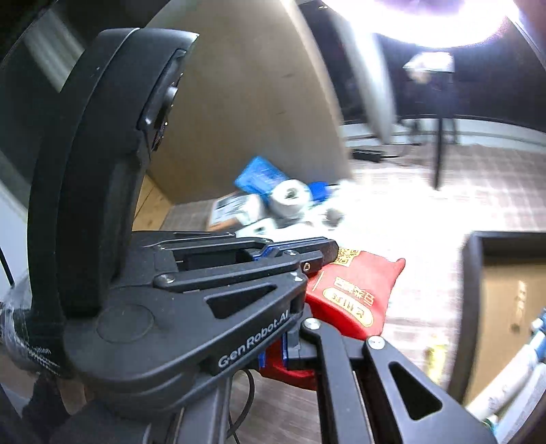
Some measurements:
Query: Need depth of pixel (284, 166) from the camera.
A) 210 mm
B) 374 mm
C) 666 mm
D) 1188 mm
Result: B) 374 mm
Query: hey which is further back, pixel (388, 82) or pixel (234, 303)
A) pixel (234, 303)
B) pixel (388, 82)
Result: B) pixel (388, 82)
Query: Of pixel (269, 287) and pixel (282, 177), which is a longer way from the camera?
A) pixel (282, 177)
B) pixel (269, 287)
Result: A) pixel (282, 177)
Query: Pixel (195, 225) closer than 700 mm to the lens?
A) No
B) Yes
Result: B) Yes
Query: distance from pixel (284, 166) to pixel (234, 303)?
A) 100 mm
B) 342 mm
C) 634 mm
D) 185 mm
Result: B) 342 mm
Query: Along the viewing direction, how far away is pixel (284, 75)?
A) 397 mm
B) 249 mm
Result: B) 249 mm
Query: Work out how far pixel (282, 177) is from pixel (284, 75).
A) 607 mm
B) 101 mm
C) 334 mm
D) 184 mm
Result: D) 184 mm
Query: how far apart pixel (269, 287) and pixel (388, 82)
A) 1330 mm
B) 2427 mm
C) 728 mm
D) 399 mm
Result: D) 399 mm
